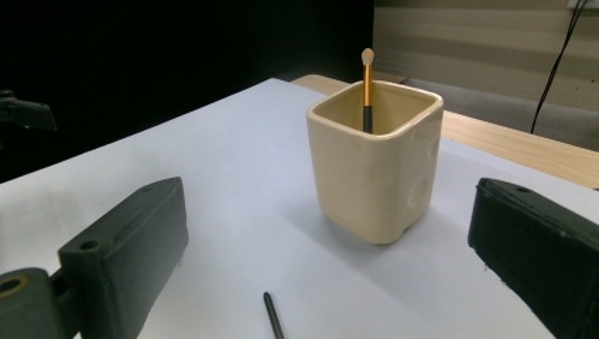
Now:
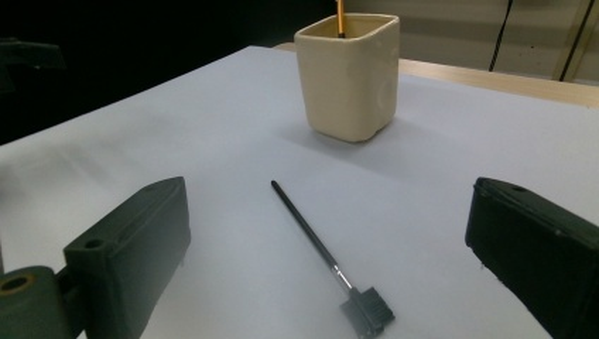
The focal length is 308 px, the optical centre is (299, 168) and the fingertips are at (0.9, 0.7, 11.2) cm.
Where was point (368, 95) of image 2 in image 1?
[394, 198]
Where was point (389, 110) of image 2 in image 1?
[421, 208]
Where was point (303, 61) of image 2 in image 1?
[315, 146]
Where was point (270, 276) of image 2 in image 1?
out of view
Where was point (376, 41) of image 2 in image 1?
[410, 136]
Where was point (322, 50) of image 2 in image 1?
[339, 140]
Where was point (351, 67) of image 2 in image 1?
[374, 166]
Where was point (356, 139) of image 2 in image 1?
[377, 241]
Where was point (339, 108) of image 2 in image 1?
[357, 206]
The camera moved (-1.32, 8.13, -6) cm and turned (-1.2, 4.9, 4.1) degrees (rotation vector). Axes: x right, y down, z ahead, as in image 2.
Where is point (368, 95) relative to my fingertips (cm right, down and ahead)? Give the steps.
Match in image 1: (394, 198)
Lens distortion: small
With the camera's turn undone = (394, 198) rotated by (1.2, -4.9, -4.1) degrees = (367, 185)
Parallax in y = 185 - 95 = 90 px
Pixels from centre = 185 - 168 = 17 px
Depth = (focal length · move down - pixels from centre · move ahead) / parallax = (308 · 8.13 - 17 · (-6)) / 90 = (2504.04 - (-102)) / 90 = 2606.04 / 90 = 29.0 cm
Right of the camera = (x - centre x) · depth / focal length = (368 - 299) · 29.0 / 308 = 6.5 cm
Down from the camera = (y - centre y) · depth / focal length = (95 - 168) · 29.0 / 308 = -6.9 cm
From the fingertips = (right, down, depth) - fingertips = (6.5, -6.9, 29.0) - (0.9, 0.7, 11.2) = (5.6, -7.6, 17.8) cm
Would closing now pinch that exact spot? no
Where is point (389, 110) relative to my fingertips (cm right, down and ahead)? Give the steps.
Match in image 1: (421, 208)
Lens distortion: small
With the camera's turn undone = (421, 208) rotated by (1.2, -4.9, -4.1) degrees = (393, 193)
Parallax in y = 193 - 110 = 83 px
Pixels from centre = 193 - 168 = 25 px
Depth = (focal length · move down - pixels from centre · move ahead) / parallax = (308 · 8.13 - 25 · (-6)) / 83 = (2504.04 - (-150)) / 83 = 2654.04 / 83 = 32.0 cm
Right of the camera = (x - centre x) · depth / focal length = (389 - 299) · 32.0 / 308 = 9.4 cm
Down from the camera = (y - centre y) · depth / focal length = (110 - 168) · 32.0 / 308 = -6.0 cm
From the fingertips = (right, down, depth) - fingertips = (9.4, -6.0, 32.0) - (0.9, 0.7, 11.2) = (8.5, -6.7, 20.8) cm
Would closing now pinch that exact spot? no
